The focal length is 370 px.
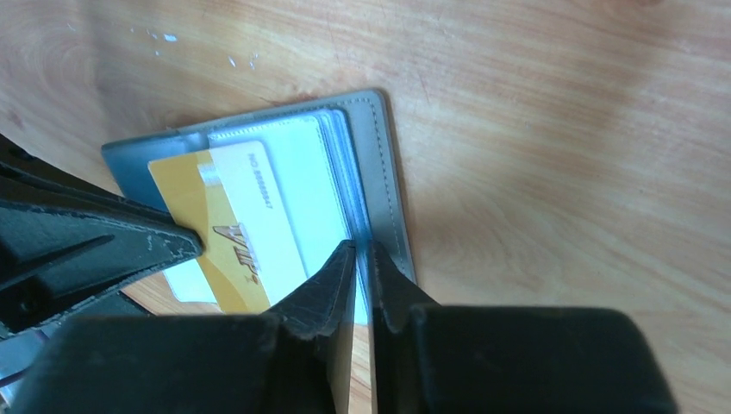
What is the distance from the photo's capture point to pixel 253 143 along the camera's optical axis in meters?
0.14

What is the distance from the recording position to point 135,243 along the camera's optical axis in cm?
15.9

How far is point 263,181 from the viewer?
0.495 ft

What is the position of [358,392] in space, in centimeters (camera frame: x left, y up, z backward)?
(0.2, -10.2, -20.1)

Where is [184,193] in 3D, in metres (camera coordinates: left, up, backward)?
(0.078, 0.005, -0.161)

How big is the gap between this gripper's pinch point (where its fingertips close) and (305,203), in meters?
0.03

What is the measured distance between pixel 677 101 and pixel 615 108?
0.01 m

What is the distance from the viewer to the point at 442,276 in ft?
0.48

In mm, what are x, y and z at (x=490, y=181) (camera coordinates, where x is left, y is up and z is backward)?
(-43, 8, -124)

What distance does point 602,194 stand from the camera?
4.30 inches

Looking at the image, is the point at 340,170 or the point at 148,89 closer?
the point at 340,170

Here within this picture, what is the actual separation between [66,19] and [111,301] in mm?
221

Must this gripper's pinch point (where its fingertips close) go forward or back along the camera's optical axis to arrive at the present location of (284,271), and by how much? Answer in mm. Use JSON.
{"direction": "forward", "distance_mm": 19}

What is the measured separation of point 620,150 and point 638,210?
1.9 centimetres

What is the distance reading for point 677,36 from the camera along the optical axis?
8.9 cm

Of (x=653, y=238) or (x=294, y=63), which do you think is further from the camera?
(x=294, y=63)

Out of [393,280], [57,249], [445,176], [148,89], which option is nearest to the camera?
[393,280]

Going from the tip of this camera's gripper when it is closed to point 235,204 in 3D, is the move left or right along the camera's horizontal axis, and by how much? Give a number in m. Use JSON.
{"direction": "left", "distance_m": 0.048}

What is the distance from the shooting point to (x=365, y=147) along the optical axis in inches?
5.35

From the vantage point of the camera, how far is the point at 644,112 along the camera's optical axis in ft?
0.32

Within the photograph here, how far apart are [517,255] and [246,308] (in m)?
0.13

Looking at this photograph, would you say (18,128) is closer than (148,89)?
No

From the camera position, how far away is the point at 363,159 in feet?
0.45

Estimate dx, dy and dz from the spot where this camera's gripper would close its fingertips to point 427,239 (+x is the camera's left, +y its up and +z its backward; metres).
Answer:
(-0.032, 0.005, 0.006)

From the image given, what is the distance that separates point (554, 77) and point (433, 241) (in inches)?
2.71

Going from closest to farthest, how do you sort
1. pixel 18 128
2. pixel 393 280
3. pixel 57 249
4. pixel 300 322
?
1. pixel 300 322
2. pixel 393 280
3. pixel 57 249
4. pixel 18 128

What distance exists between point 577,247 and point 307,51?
11.6 cm
